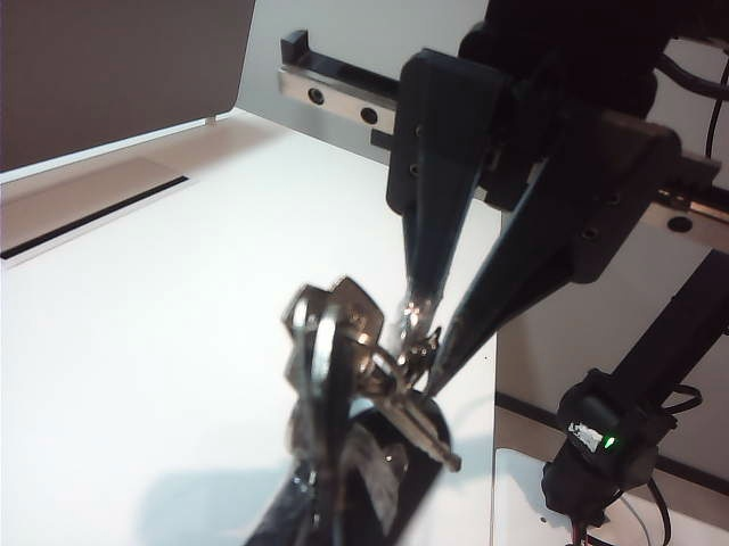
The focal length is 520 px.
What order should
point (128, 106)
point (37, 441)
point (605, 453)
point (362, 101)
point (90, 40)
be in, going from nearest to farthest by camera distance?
point (362, 101)
point (37, 441)
point (605, 453)
point (90, 40)
point (128, 106)

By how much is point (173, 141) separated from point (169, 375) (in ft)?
2.154

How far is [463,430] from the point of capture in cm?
55.9

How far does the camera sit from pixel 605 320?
59.45 inches

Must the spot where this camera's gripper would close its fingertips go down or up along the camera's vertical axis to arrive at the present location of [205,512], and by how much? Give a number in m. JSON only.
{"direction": "down", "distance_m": 0.141}

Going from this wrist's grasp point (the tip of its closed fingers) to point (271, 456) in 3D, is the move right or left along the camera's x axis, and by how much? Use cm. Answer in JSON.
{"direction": "left", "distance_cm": 8.0}

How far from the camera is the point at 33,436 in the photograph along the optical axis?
1.311 ft

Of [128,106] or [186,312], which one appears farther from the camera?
[128,106]

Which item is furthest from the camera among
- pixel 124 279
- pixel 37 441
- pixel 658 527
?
pixel 124 279

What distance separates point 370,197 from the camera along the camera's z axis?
1.098 m

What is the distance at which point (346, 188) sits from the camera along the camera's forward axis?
3.610 ft

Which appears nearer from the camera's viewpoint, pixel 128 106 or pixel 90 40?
pixel 90 40

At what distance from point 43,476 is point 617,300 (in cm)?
144.0

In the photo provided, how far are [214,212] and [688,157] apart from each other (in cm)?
75.2

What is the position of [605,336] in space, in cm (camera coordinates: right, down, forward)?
(68.2, 18.3, 153.3)

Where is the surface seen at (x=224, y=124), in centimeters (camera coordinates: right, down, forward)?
(-34.7, -34.9, 120.5)

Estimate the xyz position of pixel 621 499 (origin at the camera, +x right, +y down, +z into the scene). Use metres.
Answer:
(0.258, 0.236, 0.542)

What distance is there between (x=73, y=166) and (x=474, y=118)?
2.711ft

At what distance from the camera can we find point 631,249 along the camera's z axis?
140.0 centimetres

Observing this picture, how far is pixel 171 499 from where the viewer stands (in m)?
0.391

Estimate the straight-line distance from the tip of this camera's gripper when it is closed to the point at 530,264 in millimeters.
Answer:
69

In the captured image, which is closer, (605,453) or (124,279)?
(605,453)

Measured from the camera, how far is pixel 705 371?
1.483m

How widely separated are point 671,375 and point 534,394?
4.370 ft

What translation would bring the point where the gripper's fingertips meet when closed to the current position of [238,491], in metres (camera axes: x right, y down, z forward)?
(-0.099, 0.135, 0.318)

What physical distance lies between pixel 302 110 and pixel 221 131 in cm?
33.5

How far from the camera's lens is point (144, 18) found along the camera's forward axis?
795 mm
